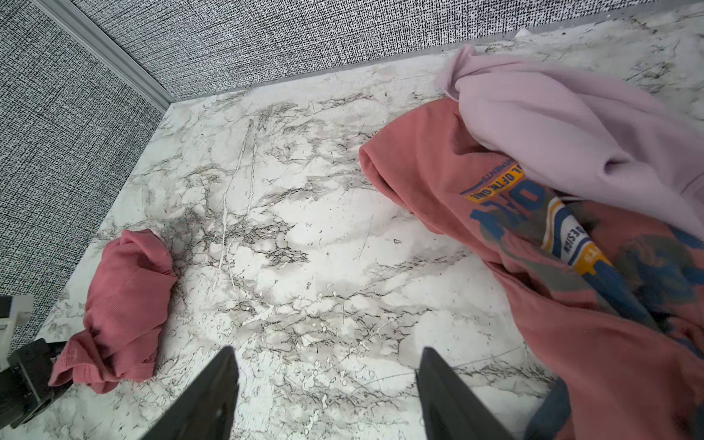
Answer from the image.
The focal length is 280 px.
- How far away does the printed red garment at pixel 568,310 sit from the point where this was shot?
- ~16.9 cm.
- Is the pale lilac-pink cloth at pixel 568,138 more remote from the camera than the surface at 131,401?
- No.
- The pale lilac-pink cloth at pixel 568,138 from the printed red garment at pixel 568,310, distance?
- ~9.2 cm.
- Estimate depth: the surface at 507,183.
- ~24.6 cm.
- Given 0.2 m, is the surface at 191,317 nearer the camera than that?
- No.
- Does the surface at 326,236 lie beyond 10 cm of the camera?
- Yes.
